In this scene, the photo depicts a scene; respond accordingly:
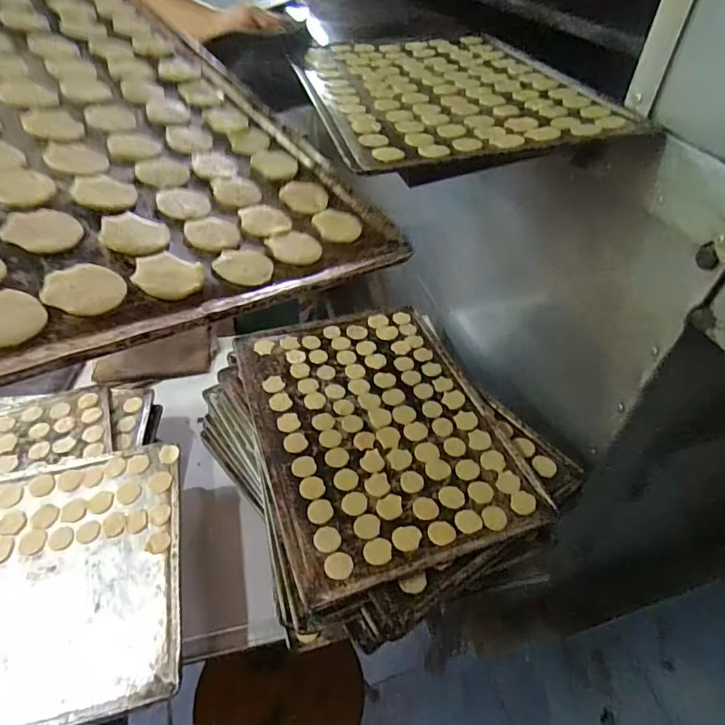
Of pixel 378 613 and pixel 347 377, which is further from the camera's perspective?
pixel 347 377

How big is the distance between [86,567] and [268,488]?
246 mm

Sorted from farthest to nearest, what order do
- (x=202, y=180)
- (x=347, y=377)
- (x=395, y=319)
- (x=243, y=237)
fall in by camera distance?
(x=395, y=319), (x=347, y=377), (x=202, y=180), (x=243, y=237)

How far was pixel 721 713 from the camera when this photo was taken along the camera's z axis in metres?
1.222

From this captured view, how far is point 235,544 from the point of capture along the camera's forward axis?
29.75 inches

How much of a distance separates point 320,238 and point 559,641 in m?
1.458

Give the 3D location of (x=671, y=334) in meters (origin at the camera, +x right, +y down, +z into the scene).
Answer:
(0.343, -0.031, 0.542)

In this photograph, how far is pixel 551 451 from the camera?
0.680 meters

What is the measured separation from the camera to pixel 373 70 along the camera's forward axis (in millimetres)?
672

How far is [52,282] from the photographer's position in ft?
0.715

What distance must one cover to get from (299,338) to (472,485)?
0.371 meters

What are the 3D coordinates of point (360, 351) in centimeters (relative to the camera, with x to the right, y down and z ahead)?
(-0.3, -1.9, 81.5)

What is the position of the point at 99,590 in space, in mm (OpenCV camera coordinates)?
(-321, 278, 595)

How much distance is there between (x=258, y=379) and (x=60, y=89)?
0.471m

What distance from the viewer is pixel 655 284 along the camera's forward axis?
54.7cm

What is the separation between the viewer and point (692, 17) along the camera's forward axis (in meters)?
0.453

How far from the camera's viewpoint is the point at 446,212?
3.351ft

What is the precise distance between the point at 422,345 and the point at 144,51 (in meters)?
0.556

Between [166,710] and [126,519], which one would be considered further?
[166,710]

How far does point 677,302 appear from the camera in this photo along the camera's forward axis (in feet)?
1.722

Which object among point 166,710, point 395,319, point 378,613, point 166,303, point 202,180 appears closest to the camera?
point 166,303

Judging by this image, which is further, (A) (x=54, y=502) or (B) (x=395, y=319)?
(B) (x=395, y=319)

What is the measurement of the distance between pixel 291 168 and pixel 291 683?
84.1 cm
